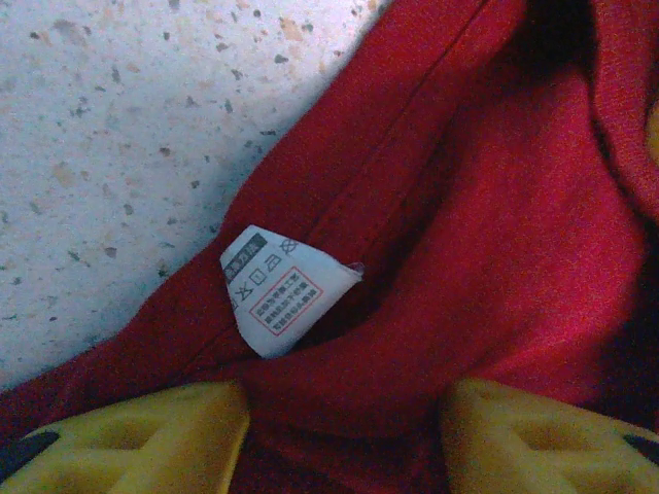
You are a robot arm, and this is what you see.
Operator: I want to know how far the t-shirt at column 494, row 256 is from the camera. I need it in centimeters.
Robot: About 8.7 centimeters
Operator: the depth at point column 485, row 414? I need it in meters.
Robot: About 0.070 meters
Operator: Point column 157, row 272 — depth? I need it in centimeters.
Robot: About 8.4 centimeters
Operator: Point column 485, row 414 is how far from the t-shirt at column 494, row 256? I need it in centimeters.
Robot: About 3.4 centimeters
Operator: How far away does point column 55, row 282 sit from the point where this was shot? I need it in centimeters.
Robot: About 7.8 centimeters
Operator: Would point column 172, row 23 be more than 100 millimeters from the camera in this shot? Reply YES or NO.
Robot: NO
